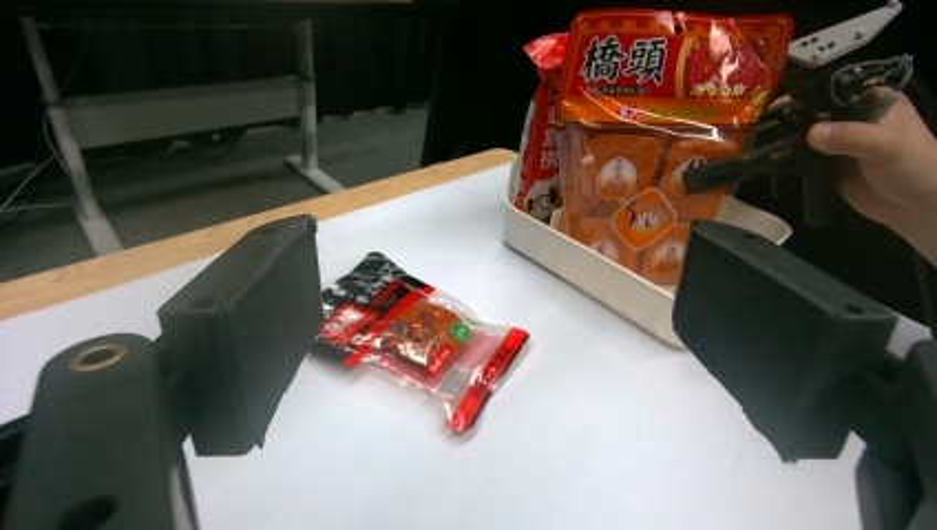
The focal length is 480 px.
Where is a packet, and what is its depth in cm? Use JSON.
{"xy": [398, 325], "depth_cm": 35.2}
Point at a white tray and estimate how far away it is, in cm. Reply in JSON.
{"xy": [635, 297], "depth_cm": 40.5}
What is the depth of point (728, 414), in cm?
35.6
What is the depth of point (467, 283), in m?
0.440
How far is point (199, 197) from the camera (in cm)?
172.6
